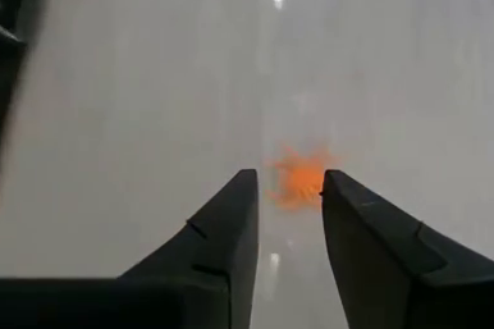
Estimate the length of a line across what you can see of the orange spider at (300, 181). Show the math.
True size: about 2.2 cm
Opposite edges: (298, 207), (303, 157)
Size in pixels = sqrt((303 - 298)^2 + (207 - 157)^2) = 50 px
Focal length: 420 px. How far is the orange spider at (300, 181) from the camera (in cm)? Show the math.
Distance from the camera = focal length * true size / size in pixels = 420 * 2.2 / 50 = 18.5 cm
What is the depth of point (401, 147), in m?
0.180
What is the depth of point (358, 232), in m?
0.080
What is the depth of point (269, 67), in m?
0.204
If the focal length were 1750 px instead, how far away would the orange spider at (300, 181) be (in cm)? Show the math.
Distance from the camera = focal length * true size / size in pixels = 1750 * 2.2 / 50 = 77.0 cm
